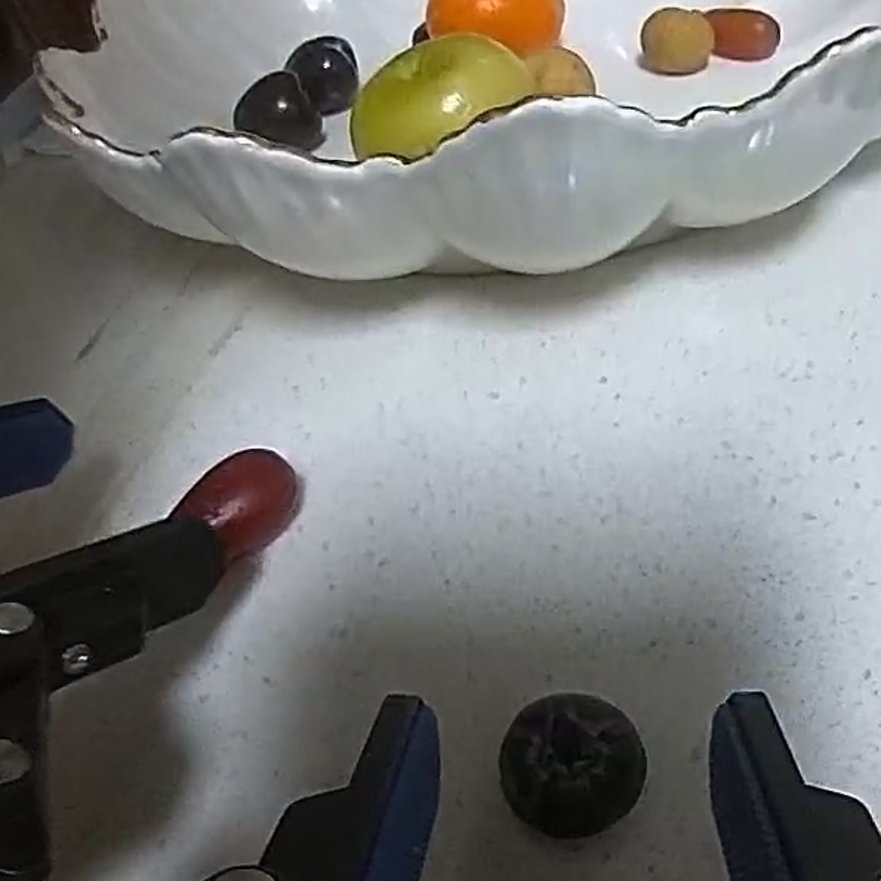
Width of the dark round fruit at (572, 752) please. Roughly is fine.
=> about 2 centimeters
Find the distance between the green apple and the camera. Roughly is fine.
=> about 20 centimeters
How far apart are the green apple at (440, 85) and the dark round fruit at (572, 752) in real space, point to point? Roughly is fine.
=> about 15 centimeters
